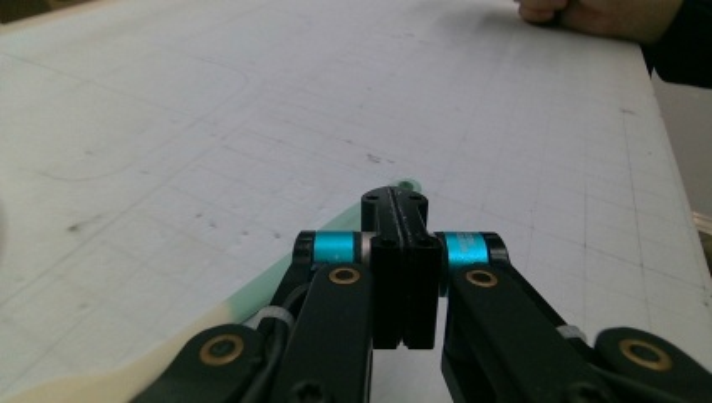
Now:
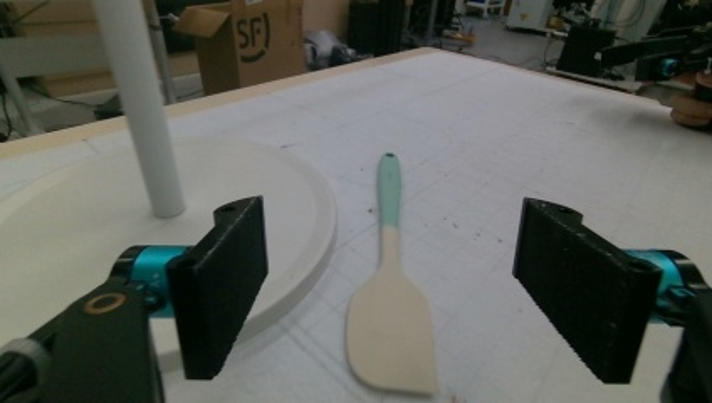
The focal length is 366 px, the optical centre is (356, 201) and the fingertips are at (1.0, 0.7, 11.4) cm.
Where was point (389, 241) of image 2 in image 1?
[87, 284]
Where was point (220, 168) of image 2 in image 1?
out of view
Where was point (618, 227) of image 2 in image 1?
[447, 174]
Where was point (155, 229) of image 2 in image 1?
out of view
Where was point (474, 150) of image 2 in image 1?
[276, 92]
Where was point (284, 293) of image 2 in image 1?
out of view
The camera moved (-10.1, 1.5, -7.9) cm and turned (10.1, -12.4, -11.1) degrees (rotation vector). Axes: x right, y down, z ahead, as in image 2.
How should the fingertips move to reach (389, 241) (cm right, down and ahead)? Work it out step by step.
In image 1: (87, 284)
Lens distortion: small
Corrected for the turn = (87, 284) rotated by (-10.1, 12.4, 11.1) degrees = (170, 297)
Disparity in x = 170 - 389 = -219 px
Pixels from centre = 170 - 356 = -186 px
Depth = (focal length × move right - pixels from centre × move ahead) / disparity = (366 × (-10.1) - (-186) × (-7.9)) / (-219) = (-3696.6 - 1469.4) / (-219) = -5166 / (-219) = 23.6 cm
Right of the camera = (x - centre x) × depth / focal length = (389 - 356) × 23.6 / 366 = 2.1 cm
Down from the camera = (y - centre y) × depth / focal length = (241 - 201) × 23.6 / 366 = 2.6 cm
From the fingertips = (right, down, depth) - fingertips = (2.1, 2.6, 23.6) - (1.0, 0.7, 11.4) = (1.1, 1.9, 12.2) cm
Would the fingertips close on that exact spot? no
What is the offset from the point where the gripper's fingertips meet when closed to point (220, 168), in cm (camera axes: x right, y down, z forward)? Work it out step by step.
In image 1: out of view, so can't triangulate
Depth by eye ≈ 27.2 cm
Right of the camera = (x - centre x) × depth / focal length = (220 - 356) × 27.2 / 366 = -10.1 cm
Down from the camera = (y - centre y) × depth / focal length = (168 - 201) × 27.2 / 366 = -2.5 cm
From the fingertips = (right, down, depth) - fingertips = (-10.1, -2.5, 27.2) - (1.0, 0.7, 11.4) = (-11.1, -3.2, 15.8) cm
Would the fingertips close on that exact spot? no
